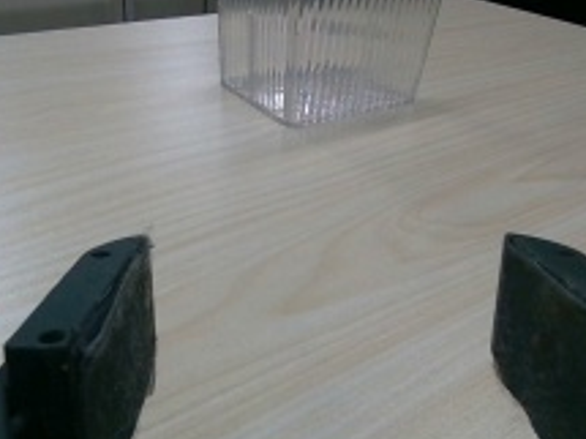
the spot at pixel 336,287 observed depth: 207 millimetres.
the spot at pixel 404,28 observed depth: 327 millimetres.
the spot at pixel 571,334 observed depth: 79 millimetres.
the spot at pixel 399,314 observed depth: 198 millimetres.
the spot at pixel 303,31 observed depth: 291 millimetres.
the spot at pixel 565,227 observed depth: 258 millimetres.
